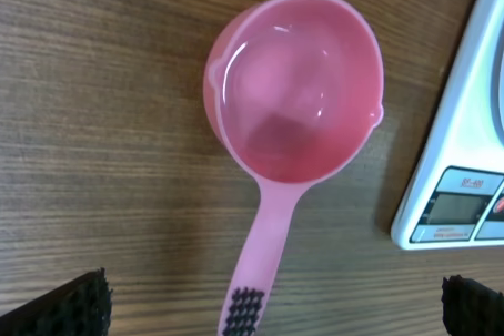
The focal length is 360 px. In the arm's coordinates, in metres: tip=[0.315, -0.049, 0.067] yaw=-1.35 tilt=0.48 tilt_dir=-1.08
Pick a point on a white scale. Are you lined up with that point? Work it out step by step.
White scale: at (490, 170)
Where the gripper would land: (202, 185)
Offset right in the image ≈ 0.181 m
Offset up in the image ≈ -0.013 m, after correcting for the viewing angle (in raw pixels, the point is above the landing spot)
Image right, in the arm's axes = (cos(yaw), sin(yaw)) = (cos(-1.35), sin(-1.35)) = (0.219, -0.976)
Image up, in the arm's axes = (-sin(yaw), cos(yaw)) = (0.976, 0.219)
Move = offset right × image right + offset up × image up = 0.181 × (0.219, -0.976) + (-0.013) × (0.976, 0.219) = (0.027, -0.180) m
Goal = tip + move = (0.315, -0.049) + (0.027, -0.180) = (0.342, -0.229) m
Distance to move = √(0.027² + (-0.180)²) = 0.182 m
Lined up (within 0.02 m)? 0.182 ≥ 0.02, so no
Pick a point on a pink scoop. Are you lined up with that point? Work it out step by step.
Pink scoop: at (292, 83)
Where the gripper would land: (202, 185)
Offset right in the image ≈ 0.043 m
Offset up in the image ≈ 0.045 m
Image right, in the arm's axes = (cos(yaw), sin(yaw)) = (cos(-1.35), sin(-1.35)) = (0.219, -0.976)
Image up, in the arm's axes = (-sin(yaw), cos(yaw)) = (0.976, 0.219)
Move = offset right × image right + offset up × image up = 0.043 × (0.219, -0.976) + 0.045 × (0.976, 0.219) = (0.053, -0.032) m
Goal = tip + move = (0.315, -0.049) + (0.053, -0.032) = (0.368, -0.081) m
Distance to move = √(0.053² + (-0.032)²) = 0.062 m
Lined up (within 0.02 m)? 0.062 ≥ 0.02, so no
